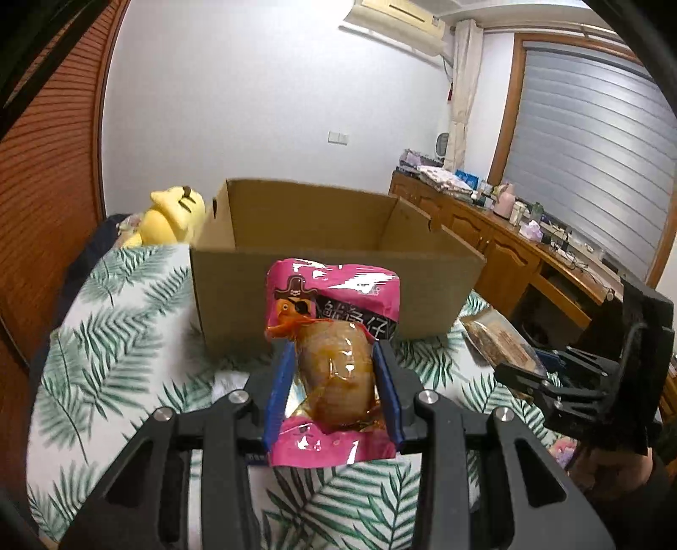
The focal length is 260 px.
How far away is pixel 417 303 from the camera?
27.1 centimetres

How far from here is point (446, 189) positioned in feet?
5.437

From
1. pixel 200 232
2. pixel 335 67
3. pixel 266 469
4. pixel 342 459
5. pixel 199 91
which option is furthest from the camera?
pixel 335 67

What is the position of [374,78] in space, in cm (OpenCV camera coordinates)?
(31.6, -167.4, 165.4)

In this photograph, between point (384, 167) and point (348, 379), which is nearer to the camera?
point (348, 379)

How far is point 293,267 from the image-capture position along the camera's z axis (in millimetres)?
144

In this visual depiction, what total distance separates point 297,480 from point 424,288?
0.216 meters

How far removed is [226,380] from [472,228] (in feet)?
5.437

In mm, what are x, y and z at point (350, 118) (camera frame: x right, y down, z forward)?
(115, -1326, 1822)

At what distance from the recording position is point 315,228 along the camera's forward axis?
0.437 metres

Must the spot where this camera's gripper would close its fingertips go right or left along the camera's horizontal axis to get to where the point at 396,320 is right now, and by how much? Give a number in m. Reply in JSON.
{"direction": "right", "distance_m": 0.034}

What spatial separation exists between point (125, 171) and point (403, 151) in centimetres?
239.9

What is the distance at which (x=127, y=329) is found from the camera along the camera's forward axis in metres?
0.225

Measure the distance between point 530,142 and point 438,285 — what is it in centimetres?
198.9

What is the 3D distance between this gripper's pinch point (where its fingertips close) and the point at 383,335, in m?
0.028

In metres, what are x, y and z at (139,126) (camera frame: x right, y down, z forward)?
(-1.446, -1.134, 1.231)

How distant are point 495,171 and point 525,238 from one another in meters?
0.797

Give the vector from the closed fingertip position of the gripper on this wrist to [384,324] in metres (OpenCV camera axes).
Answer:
(0.027, -0.011, 0.010)

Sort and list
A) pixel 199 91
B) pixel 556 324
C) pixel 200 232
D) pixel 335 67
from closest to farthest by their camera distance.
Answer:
1. pixel 200 232
2. pixel 556 324
3. pixel 199 91
4. pixel 335 67

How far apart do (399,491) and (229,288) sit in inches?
8.53

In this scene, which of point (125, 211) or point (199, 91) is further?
point (125, 211)

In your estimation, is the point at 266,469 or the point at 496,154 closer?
the point at 266,469

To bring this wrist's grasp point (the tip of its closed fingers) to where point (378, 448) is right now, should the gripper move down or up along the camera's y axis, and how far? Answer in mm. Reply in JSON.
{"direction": "down", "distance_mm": 37}

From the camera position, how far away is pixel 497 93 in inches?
54.44

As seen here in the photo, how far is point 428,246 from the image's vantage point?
370 millimetres

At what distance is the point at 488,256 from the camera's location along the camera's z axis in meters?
1.380

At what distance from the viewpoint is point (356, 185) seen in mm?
2208
